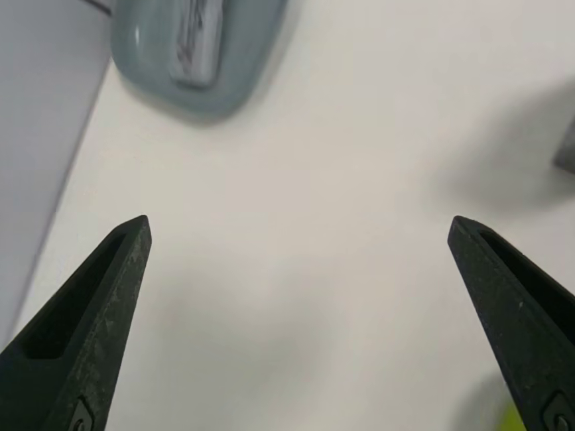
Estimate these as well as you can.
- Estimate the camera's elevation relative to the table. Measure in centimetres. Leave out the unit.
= 30.0
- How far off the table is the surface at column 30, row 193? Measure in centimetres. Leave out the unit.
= 3.4
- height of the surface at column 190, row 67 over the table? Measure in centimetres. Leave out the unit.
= 1.5
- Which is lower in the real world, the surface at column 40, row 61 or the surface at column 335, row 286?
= surface at column 335, row 286
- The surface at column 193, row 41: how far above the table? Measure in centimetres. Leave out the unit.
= 1.8
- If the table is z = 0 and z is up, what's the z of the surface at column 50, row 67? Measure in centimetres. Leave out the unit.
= 5.5
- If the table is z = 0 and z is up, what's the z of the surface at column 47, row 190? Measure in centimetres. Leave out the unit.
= 1.8
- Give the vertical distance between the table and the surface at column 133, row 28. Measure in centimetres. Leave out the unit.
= 1.6
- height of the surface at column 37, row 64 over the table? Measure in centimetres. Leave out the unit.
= 6.6
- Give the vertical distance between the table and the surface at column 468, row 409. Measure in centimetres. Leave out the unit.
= 0.0
